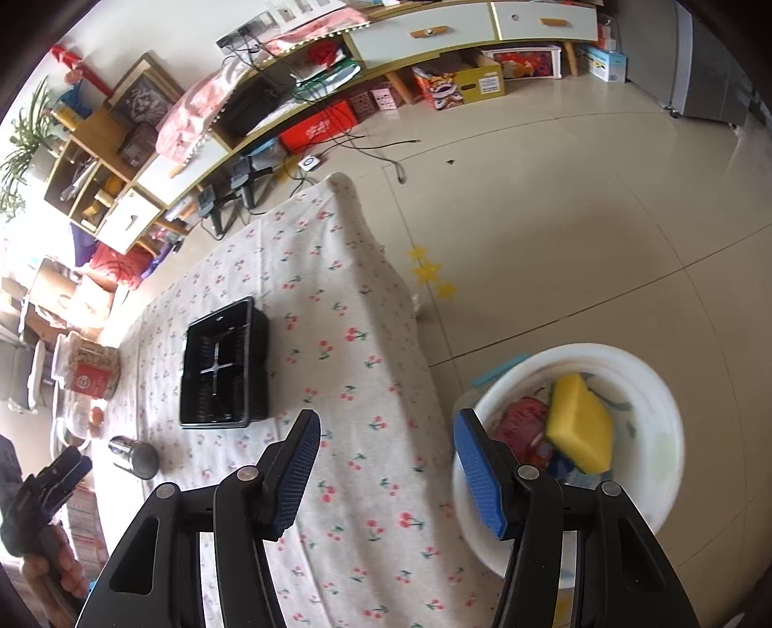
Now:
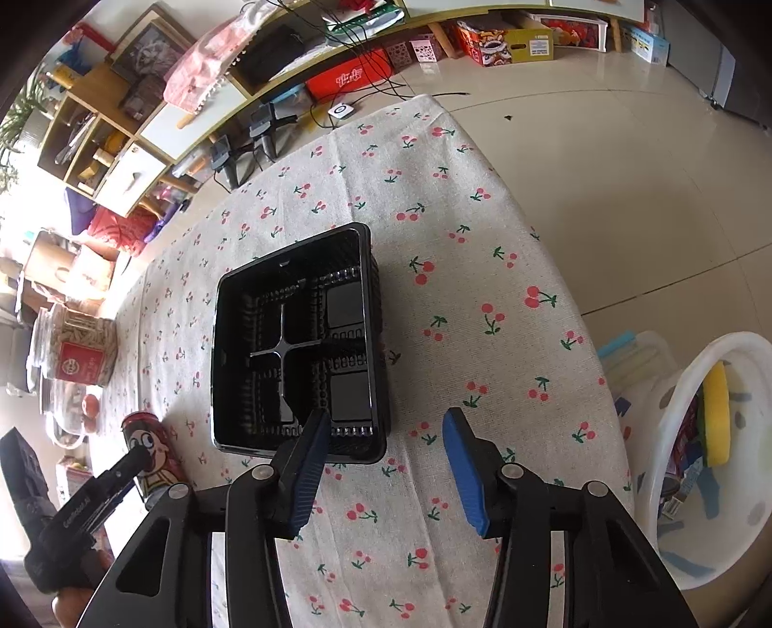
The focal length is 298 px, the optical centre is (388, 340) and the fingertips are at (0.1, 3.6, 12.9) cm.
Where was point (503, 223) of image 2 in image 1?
[343, 285]
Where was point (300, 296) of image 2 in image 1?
[229, 338]
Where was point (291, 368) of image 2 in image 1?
[220, 379]
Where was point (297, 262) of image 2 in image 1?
[227, 318]
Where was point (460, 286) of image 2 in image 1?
[309, 330]
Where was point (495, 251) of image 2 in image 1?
[334, 306]
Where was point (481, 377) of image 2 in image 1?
[314, 385]
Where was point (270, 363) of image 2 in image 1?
[213, 377]
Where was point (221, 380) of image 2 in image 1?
[186, 389]
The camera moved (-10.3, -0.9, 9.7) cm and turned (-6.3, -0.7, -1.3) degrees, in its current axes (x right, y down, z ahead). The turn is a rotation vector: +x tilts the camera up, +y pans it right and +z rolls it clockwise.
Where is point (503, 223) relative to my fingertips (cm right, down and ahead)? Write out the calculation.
Same point in image 1: (343, 285)
Lens distortion: too large to triangulate
Depth ≈ 15.7 cm
Right of the camera ≈ 6.8 cm
Down from the camera ≈ -6.9 cm
Offset = (right, down, depth) - fingertips = (6.8, -6.9, 15.7) - (0.1, 3.6, 12.9) = (6.7, -10.5, 2.8) cm
If I closed now, would that point be between the fingertips? no
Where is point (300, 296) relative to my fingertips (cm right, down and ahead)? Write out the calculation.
Same point in image 1: (229, 338)
Lens distortion: too large to triangulate
Depth ≈ 17.1 cm
Right of the camera ≈ -5.2 cm
Down from the camera ≈ -2.6 cm
Offset = (right, down, depth) - fingertips = (-5.2, -2.6, 17.1) - (0.1, 3.6, 12.9) = (-5.3, -6.2, 4.2) cm
If I closed now, would that point be between the fingertips? no
